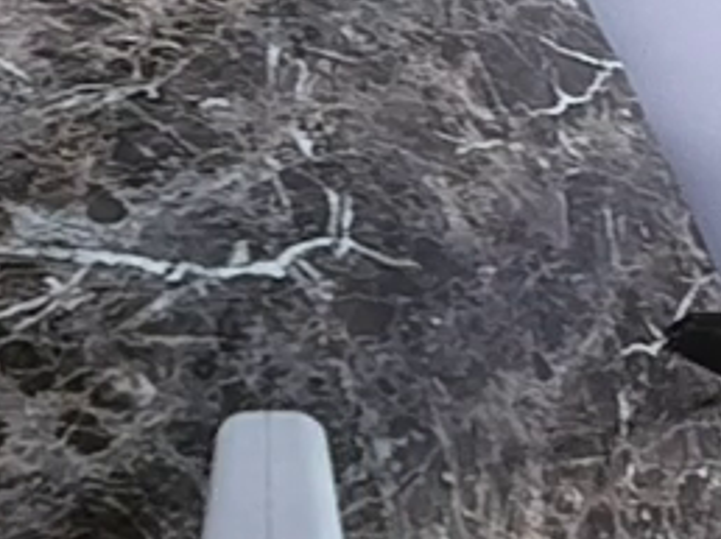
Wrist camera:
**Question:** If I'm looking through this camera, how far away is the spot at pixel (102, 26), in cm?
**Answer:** 36.3 cm

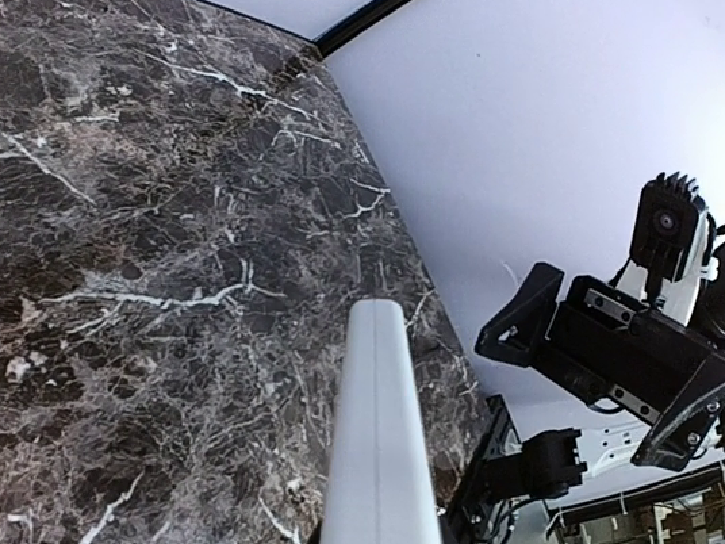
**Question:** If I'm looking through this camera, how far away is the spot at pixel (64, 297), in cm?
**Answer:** 24.9 cm

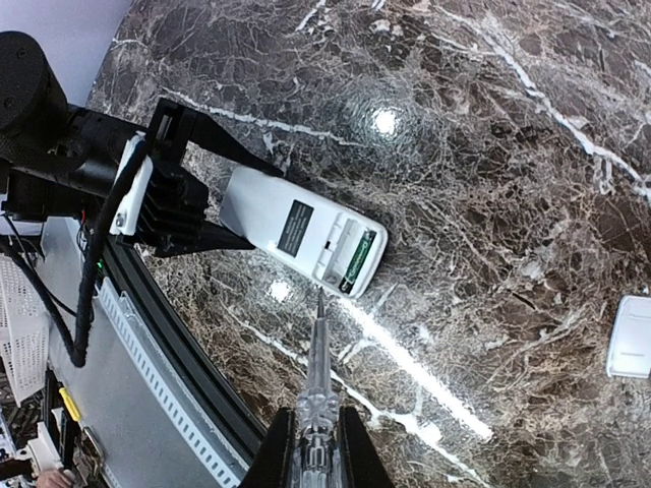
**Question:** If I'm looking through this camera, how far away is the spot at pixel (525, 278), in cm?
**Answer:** 18.2 cm

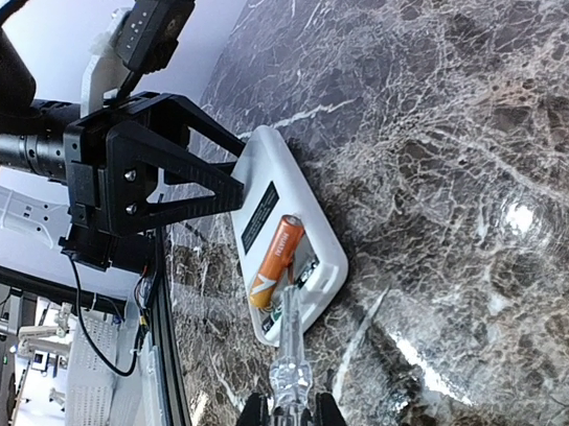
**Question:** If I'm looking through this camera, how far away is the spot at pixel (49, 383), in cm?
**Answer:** 279.5 cm

